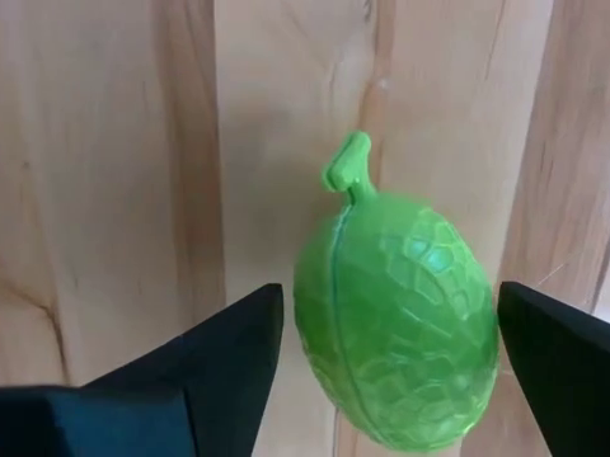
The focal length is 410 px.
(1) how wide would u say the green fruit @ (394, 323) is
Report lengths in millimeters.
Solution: 59 mm
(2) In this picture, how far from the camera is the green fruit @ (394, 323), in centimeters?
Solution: 9.0 cm
